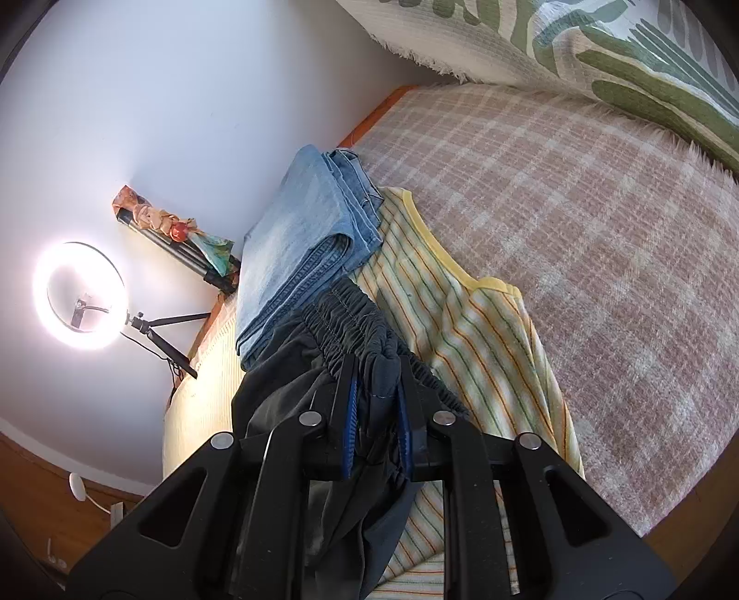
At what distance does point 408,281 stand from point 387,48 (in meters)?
0.407

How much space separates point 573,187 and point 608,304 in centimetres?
9.3

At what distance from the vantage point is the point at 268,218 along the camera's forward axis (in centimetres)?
42.3

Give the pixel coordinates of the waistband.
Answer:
(355, 318)

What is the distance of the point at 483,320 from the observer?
0.159 metres

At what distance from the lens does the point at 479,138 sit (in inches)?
9.53

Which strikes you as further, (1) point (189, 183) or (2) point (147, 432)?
(2) point (147, 432)

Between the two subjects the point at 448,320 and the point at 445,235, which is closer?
the point at 448,320

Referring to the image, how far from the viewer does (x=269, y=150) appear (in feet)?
1.522

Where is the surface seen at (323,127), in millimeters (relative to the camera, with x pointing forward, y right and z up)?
(475, -88, 313)

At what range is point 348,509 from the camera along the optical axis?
0.351 ft

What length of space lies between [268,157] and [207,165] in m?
0.119

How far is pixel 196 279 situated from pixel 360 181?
1.472 feet

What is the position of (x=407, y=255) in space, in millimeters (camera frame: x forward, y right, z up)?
(240, 32, 30)

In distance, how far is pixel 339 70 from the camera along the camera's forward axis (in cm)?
41.1

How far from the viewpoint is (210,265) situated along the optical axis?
48.4cm

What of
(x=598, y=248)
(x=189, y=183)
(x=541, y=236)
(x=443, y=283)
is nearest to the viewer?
(x=598, y=248)

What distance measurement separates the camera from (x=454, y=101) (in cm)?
29.8
